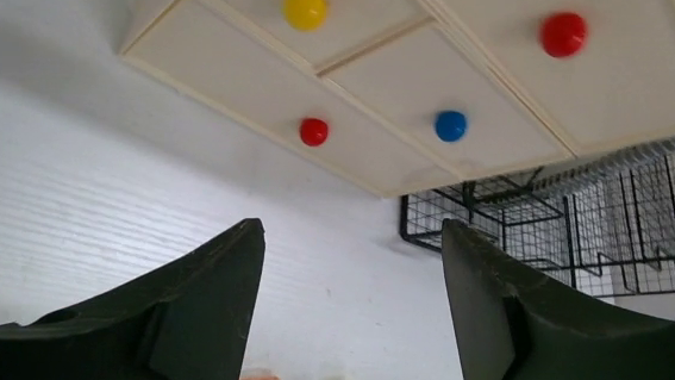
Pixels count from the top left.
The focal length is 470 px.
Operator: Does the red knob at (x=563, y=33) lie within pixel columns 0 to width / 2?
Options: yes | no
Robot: no
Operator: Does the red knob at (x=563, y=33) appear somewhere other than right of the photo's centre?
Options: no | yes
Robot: no
